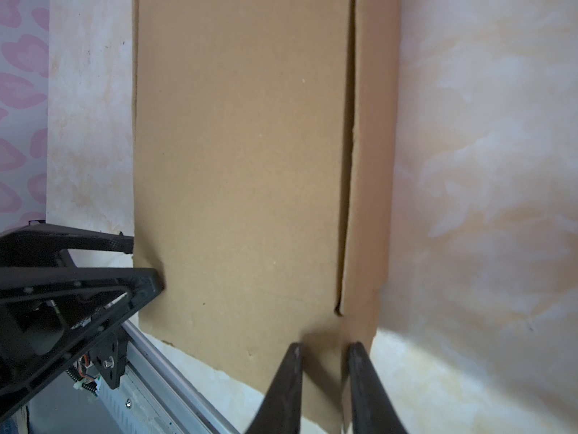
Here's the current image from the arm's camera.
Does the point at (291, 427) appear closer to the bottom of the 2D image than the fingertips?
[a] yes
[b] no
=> [a]
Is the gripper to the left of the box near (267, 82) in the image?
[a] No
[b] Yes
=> [a]
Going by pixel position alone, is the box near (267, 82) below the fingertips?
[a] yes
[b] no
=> [b]
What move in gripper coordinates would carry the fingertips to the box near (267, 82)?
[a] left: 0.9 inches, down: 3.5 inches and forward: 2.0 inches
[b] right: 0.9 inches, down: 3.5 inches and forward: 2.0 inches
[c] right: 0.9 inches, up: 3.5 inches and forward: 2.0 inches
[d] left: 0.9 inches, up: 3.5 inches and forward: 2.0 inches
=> [d]
